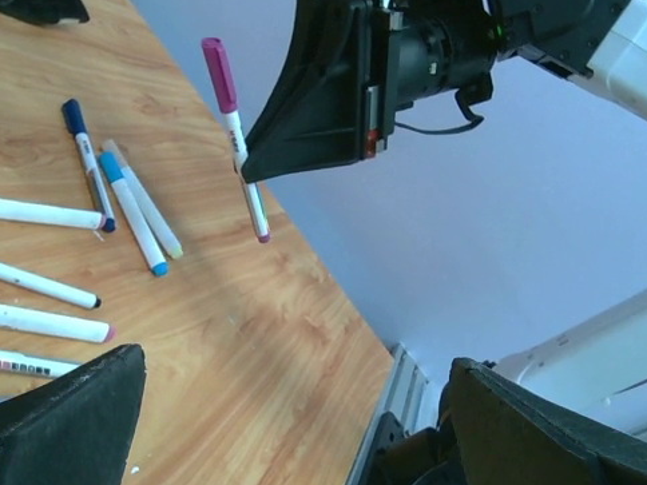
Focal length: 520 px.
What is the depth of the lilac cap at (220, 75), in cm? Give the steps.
Physical size ~ 4.1 cm
Edge pixels: (210, 38), (231, 111)
Size in pixels = sqrt((231 - 210)**2 + (111 - 38)**2) = 76 px
Distance from the camera = focal length * physical size / size in pixels = 520 * 4.1 / 76 = 28.1 cm
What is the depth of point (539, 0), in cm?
33.2
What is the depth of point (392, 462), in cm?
50.0
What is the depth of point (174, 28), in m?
0.78
